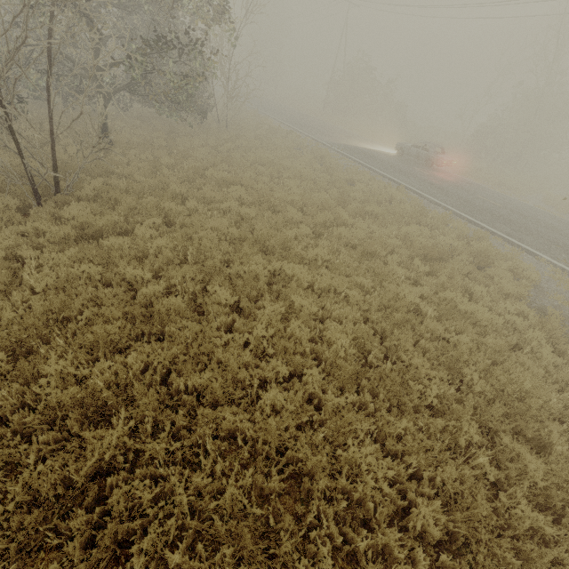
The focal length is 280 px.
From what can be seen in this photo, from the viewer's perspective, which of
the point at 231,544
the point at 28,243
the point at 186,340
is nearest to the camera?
the point at 231,544

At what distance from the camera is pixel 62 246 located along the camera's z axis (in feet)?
21.1

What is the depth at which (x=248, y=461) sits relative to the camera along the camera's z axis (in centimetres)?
387

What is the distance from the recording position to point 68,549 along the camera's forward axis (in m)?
2.71

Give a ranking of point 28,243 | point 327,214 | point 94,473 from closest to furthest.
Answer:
point 94,473, point 28,243, point 327,214

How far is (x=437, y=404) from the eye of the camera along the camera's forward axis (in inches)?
175

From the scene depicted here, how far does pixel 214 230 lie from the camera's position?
317 inches

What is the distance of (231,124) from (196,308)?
20.2 meters

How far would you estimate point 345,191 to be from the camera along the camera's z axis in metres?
12.3

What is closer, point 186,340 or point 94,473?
point 94,473

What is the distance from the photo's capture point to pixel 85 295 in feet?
16.8

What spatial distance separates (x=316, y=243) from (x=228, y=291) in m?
3.89

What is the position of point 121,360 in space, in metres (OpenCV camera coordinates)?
(-2.54, 1.18, 4.43)

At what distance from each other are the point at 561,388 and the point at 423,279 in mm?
3565

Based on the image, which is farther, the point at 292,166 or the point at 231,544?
the point at 292,166

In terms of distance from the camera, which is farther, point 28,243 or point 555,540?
point 28,243

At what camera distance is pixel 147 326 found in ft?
16.6

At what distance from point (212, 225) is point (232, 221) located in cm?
107

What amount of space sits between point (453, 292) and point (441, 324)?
986mm

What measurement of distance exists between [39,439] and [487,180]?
87.0 ft
